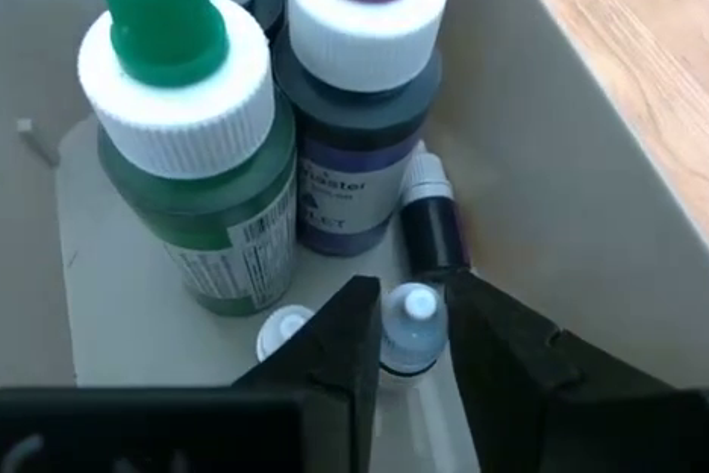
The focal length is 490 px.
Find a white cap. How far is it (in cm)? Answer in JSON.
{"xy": [187, 131], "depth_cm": 7.1}
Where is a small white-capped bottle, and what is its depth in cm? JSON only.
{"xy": [412, 305], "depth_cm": 9.9}
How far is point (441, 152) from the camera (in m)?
0.170
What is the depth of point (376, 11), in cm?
7.9
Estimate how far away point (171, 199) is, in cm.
8.5
